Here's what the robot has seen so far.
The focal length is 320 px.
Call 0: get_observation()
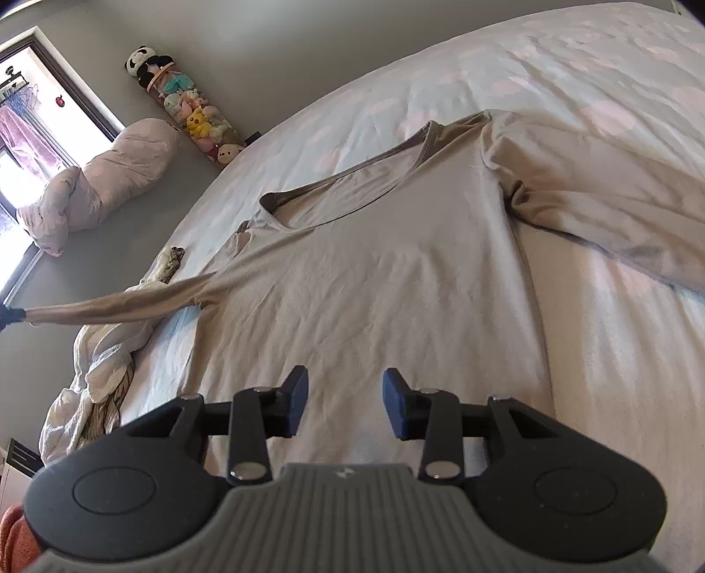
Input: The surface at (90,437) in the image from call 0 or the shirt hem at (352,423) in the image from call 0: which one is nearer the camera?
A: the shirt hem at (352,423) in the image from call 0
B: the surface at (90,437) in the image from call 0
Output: A
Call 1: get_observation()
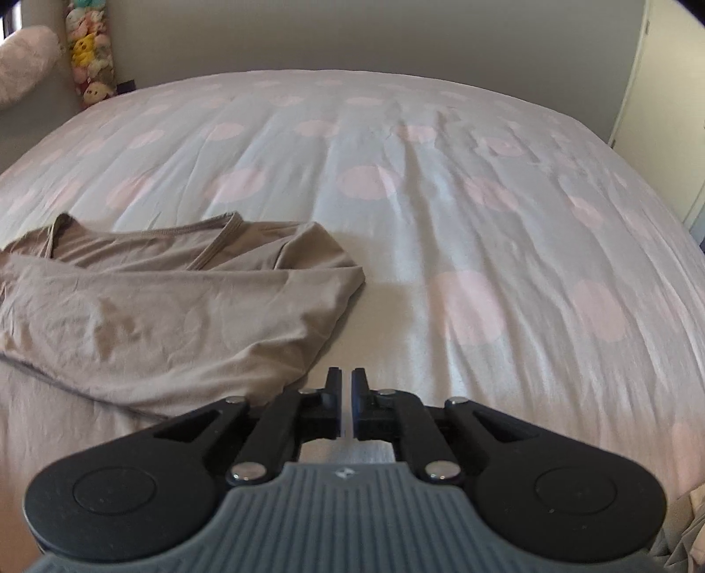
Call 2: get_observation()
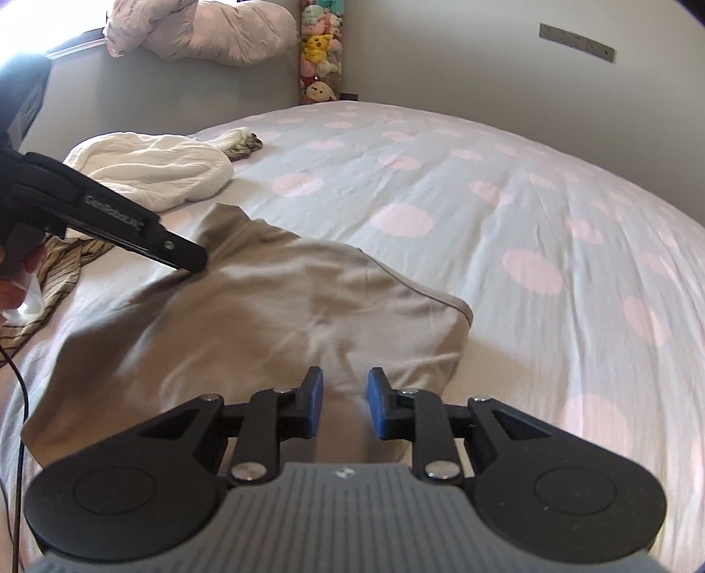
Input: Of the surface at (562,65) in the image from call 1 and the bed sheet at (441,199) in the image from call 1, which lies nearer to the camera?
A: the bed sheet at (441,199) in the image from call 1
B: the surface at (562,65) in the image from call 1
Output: A
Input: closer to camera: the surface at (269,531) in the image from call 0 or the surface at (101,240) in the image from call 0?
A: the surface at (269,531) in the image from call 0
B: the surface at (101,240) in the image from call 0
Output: A
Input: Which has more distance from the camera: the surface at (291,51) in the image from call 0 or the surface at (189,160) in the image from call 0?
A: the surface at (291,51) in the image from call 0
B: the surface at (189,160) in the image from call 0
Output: B
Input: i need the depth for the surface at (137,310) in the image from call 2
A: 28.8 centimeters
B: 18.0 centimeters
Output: B
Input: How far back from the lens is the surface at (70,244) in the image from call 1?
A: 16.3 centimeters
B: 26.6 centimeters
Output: B
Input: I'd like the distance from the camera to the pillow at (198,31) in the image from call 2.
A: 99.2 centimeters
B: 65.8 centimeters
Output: A
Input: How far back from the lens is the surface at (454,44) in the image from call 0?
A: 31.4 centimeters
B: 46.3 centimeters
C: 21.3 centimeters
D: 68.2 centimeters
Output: D
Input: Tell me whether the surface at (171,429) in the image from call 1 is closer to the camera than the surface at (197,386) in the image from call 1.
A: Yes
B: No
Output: A
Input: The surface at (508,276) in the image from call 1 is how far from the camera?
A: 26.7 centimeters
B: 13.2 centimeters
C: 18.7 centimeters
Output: A
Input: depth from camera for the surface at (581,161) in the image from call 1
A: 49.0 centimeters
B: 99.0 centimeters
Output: A
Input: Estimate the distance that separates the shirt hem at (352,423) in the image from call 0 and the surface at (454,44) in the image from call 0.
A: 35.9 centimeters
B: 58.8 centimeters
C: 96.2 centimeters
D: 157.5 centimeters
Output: C
